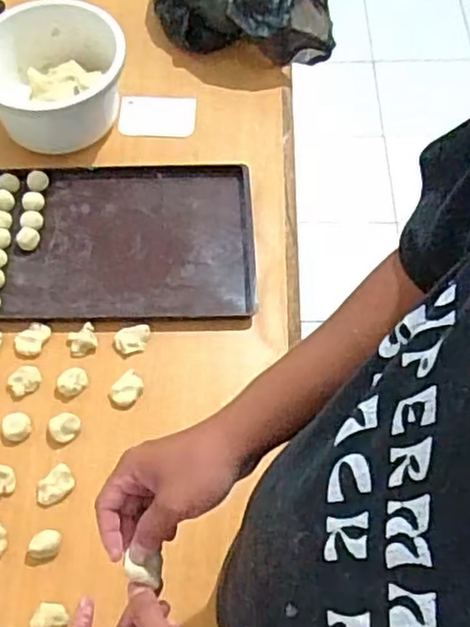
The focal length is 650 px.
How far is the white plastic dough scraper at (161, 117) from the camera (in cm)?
98.2
